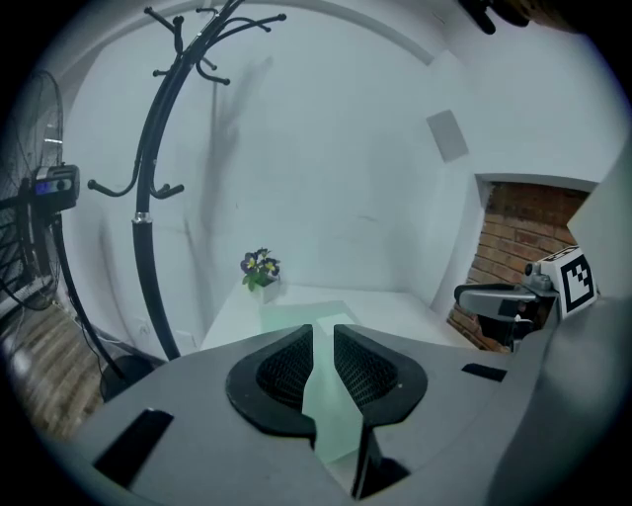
What's the camera depth reading for the spot at pixel (353,230)? Report lengths in centimetres.
55.0 centimetres
How much distance lies between the spot at pixel (423,292) and the spot at pixel (320,294), point to point? Report lengths in centimetres.
50.6 centimetres
In terms of depth, which comes first from the camera: the spot at pixel (203,297) or the spot at pixel (259,124)?
The spot at pixel (259,124)
How much distance lies between the spot at pixel (353,230) and the spot at pixel (414,172), point to point? Report lengths in centimetres.
38.7 centimetres
Need to know the nearer one: the spot at pixel (320,294) or the spot at pixel (423,292).
The spot at pixel (320,294)
whether the spot at pixel (188,276) is farther from the viewer than the spot at pixel (414,172)
Write 1 for yes and 0 for no.
0
